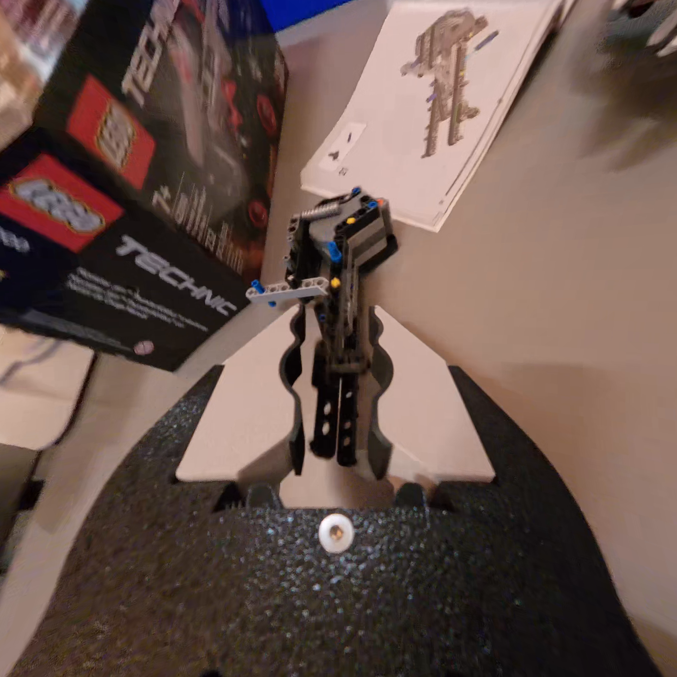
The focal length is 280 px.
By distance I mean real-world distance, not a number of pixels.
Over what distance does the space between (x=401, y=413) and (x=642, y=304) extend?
16.3 cm

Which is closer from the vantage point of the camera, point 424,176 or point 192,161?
point 192,161

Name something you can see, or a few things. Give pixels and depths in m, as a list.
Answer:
- open instruction booklet (421, 110): 0.224 m
- black lego box (176, 128): 0.150 m

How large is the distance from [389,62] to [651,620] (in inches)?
14.85

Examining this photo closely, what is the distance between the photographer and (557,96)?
19.9 cm

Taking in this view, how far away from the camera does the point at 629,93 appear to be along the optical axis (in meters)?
0.18

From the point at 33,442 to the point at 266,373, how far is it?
0.924 ft

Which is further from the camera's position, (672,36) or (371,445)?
(672,36)

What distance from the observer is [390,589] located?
4.4 centimetres

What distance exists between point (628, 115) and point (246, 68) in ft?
0.87

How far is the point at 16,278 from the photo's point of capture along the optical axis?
124 millimetres

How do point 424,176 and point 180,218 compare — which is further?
point 424,176

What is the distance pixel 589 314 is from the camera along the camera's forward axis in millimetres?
154

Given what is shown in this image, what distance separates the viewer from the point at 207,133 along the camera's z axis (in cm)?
17.3

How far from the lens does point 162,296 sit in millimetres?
172

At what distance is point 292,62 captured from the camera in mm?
302

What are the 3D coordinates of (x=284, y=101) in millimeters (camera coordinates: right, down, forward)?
(-54, -237, 283)

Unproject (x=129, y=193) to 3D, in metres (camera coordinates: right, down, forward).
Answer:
(-0.092, -0.064, 0.125)
